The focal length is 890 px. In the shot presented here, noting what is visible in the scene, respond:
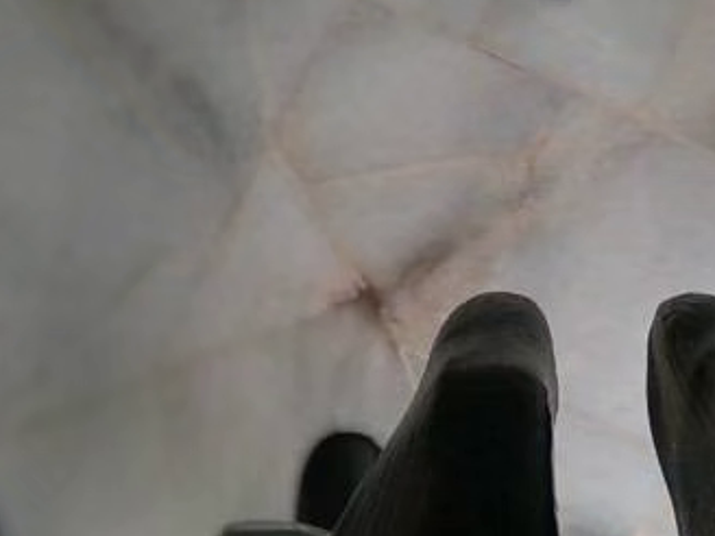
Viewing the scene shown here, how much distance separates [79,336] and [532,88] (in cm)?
40.0

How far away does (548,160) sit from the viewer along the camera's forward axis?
68.4 cm

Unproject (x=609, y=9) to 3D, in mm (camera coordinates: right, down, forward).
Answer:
(208, -212, 701)

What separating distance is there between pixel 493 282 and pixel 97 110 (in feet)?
1.123

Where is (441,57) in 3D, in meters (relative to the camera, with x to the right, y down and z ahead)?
(0.070, -0.169, 0.705)

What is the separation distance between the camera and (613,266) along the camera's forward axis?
2.186ft

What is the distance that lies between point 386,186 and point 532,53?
161 millimetres

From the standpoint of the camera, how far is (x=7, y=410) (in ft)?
2.278

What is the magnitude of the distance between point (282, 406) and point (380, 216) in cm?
16.2

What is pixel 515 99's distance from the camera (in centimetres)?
69.4

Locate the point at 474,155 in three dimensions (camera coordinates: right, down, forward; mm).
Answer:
(94, -88, 689)

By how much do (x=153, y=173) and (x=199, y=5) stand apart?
14.3cm

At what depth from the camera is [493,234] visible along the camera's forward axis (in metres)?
0.678

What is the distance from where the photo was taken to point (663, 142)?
26.72 inches

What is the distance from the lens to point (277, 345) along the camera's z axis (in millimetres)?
680

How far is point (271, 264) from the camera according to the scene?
2.265 ft

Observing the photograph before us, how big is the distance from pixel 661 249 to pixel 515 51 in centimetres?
19.8

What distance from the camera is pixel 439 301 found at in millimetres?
673
